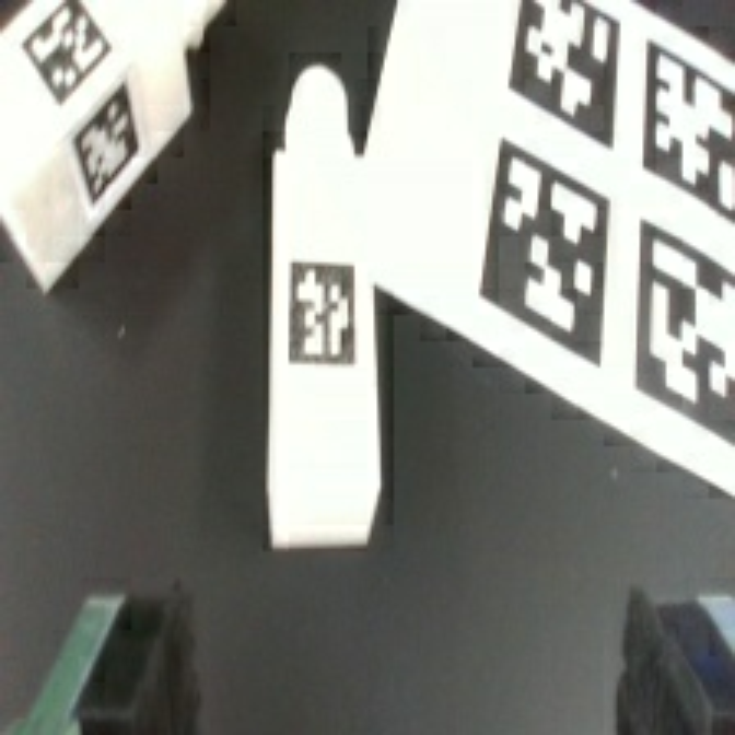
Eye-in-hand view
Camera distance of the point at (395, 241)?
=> 7.8 in
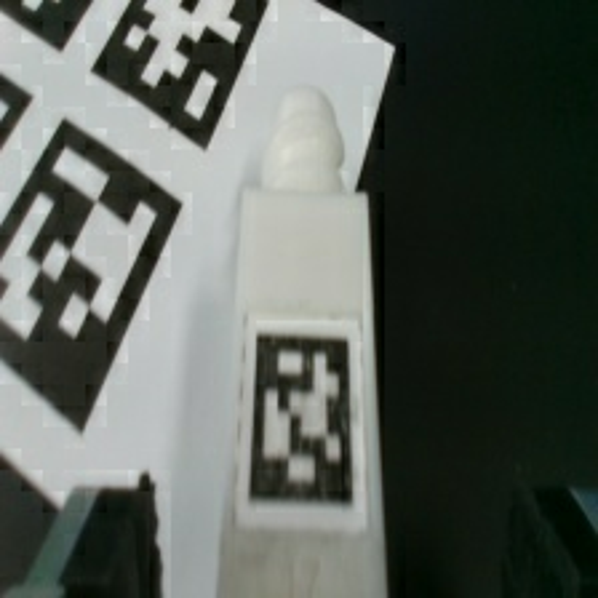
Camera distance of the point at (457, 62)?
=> 6.2 in
